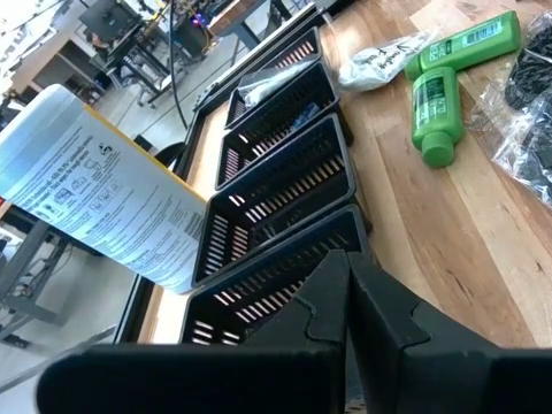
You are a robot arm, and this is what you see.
The breadth of the green bottle at 491,39 is about 3.1 centimeters.
